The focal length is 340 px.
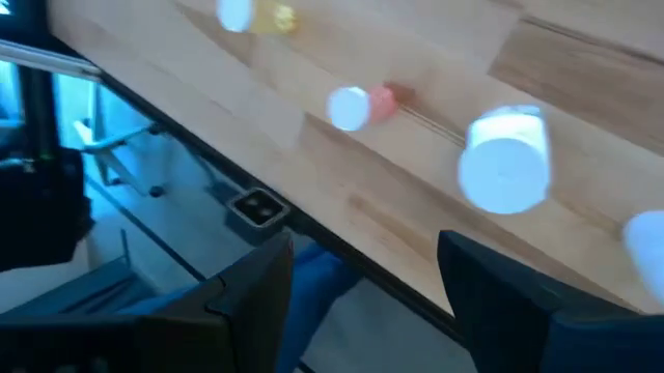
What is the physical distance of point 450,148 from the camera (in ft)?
0.81

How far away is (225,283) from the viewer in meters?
0.07

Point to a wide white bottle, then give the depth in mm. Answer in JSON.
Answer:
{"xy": [506, 161], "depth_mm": 156}

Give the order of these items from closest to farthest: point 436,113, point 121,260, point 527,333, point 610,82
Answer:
1. point 527,333
2. point 610,82
3. point 436,113
4. point 121,260

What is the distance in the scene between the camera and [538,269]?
0.803ft

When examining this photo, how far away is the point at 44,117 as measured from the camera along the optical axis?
51.7 cm

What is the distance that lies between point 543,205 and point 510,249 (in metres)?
0.04

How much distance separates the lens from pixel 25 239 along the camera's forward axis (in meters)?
0.62

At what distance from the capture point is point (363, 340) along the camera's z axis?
138.9 centimetres

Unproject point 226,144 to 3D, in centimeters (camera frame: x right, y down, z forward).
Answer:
(-12.1, -4.6, 36.2)

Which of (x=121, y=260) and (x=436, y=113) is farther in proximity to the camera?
(x=121, y=260)

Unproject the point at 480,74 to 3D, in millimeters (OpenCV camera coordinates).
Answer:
(95, -76, 224)

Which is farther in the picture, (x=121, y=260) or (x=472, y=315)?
(x=121, y=260)

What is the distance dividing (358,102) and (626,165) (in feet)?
0.55

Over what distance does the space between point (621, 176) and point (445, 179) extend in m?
0.11

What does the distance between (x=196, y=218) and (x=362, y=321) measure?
42.05 inches

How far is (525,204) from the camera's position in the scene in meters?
0.16

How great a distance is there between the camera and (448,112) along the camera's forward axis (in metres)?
0.24
